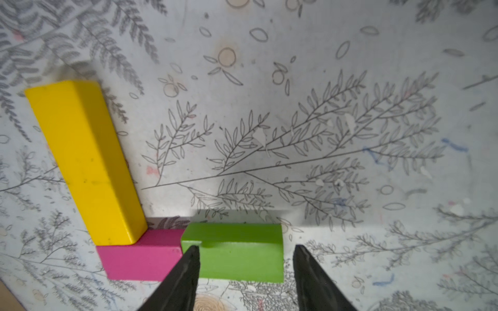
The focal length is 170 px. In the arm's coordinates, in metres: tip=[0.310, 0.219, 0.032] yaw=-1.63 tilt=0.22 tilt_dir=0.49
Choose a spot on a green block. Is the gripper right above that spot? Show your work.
Green block: pixel (236, 253)
Going straight down, the gripper lands at: (248, 248)
Offset right in the image: about -0.007 m
Offset up in the image: about -0.004 m
Image right, in the arm's axes = (cos(yaw), sin(yaw)) = (cos(-1.63), sin(-1.63)) = (-0.059, -0.998)
Image up, in the arm's axes = (-sin(yaw), cos(yaw)) = (0.998, -0.059)
Move = offset right * image right + offset up * image up = -0.007 * (-0.059, -0.998) + (-0.004) * (0.998, -0.059) = (-0.004, 0.007) m
New position = tip + move = (0.310, 0.219) + (-0.004, 0.007) = (0.306, 0.226) m
Distance to move = sqrt((-0.004)^2 + 0.007^2) = 0.008 m
Lined up (within 0.02 m)? 0.008 < 0.02, so yes
